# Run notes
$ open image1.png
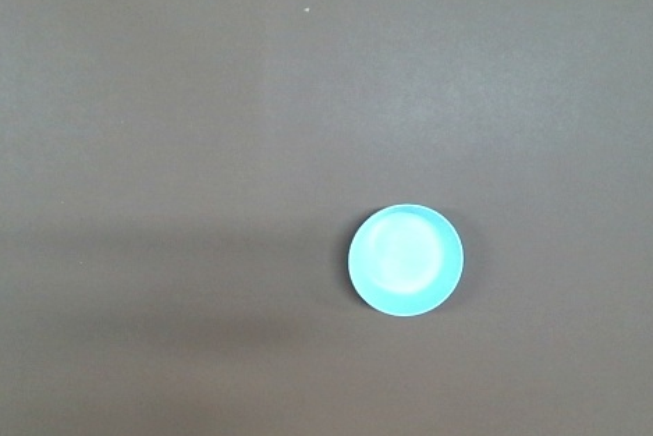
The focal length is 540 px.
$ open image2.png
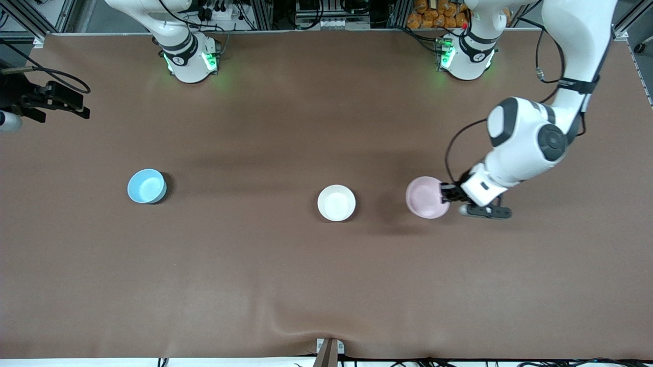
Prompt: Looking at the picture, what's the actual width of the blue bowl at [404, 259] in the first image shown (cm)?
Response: About 12.3cm

